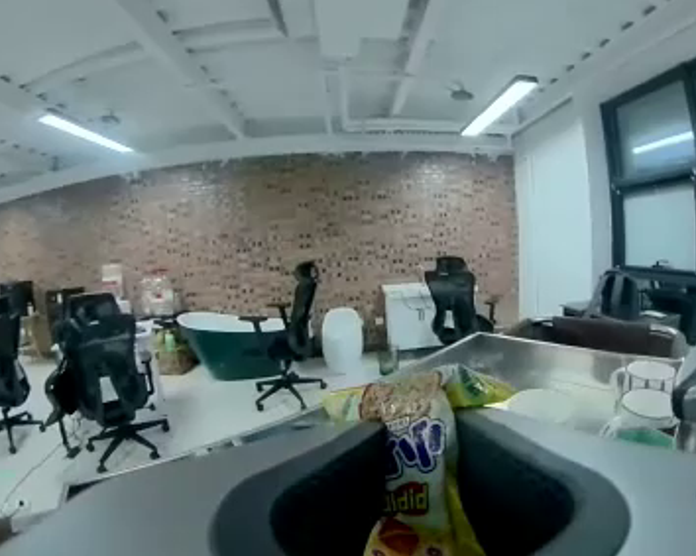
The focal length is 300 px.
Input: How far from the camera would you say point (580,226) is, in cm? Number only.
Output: 219
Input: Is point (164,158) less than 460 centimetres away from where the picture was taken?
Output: Yes.
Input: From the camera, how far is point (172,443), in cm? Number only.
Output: 198
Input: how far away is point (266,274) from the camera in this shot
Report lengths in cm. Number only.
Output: 340
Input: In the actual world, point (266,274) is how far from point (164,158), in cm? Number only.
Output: 180
